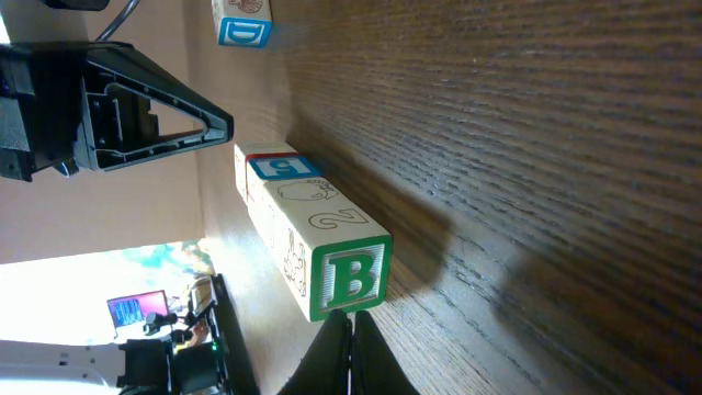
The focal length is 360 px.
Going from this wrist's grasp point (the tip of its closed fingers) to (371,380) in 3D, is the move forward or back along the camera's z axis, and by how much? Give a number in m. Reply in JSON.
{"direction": "back", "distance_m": 0.036}

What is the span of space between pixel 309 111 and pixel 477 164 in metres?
0.113

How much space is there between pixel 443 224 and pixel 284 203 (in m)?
0.064

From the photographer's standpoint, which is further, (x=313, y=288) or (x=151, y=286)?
(x=151, y=286)

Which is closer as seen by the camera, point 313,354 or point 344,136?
point 313,354

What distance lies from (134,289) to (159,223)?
1.936 metres

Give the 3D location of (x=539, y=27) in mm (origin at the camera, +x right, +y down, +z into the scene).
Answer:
(37, -33, 68)

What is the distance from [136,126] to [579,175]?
0.235 metres

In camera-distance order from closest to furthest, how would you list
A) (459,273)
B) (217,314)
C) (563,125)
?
(563,125)
(459,273)
(217,314)

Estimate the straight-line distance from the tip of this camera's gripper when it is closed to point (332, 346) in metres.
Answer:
0.024

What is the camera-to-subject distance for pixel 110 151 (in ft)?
0.685

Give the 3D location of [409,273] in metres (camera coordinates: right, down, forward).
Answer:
(0.020, 0.025, 0.116)

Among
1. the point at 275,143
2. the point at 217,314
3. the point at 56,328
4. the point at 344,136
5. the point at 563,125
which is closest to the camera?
the point at 563,125

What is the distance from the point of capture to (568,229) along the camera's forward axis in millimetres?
67

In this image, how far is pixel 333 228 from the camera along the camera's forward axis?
12.2cm

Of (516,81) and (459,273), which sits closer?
(516,81)

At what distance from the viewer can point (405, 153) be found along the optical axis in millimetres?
111

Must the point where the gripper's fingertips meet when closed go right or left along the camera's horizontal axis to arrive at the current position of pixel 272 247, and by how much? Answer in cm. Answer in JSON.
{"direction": "left", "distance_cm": 3.2}

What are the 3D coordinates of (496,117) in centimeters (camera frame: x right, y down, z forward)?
(3.3, -1.8, 7.9)

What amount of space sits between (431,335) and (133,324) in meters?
3.000

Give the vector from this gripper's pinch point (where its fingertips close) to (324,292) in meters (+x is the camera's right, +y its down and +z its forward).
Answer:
(-0.008, -0.003, 0.022)

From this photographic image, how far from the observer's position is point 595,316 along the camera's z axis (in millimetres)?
64

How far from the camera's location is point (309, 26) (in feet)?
0.553

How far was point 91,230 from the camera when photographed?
93.8 centimetres

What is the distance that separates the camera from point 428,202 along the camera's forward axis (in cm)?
10.4

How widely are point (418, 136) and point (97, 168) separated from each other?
0.196 meters

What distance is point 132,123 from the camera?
0.215 m
